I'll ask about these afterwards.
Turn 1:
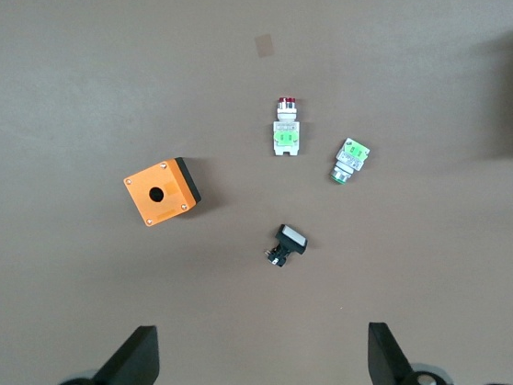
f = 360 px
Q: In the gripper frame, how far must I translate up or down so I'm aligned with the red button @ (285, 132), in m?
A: Go 0.125 meters up.
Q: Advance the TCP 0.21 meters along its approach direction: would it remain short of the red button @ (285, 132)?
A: Yes.
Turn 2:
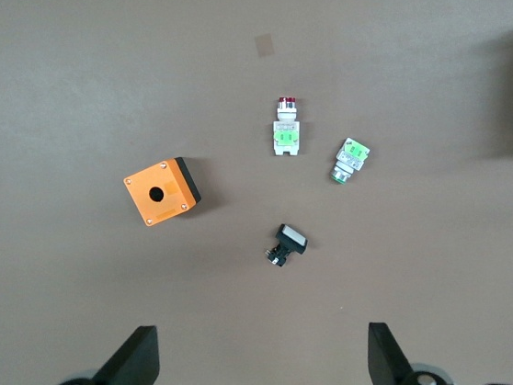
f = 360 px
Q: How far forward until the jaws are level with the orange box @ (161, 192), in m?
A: Approx. 0.355 meters.
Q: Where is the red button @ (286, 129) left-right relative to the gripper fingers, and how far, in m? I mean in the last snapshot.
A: Close to 0.007 meters right.
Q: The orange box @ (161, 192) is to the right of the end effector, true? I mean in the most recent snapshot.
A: No.
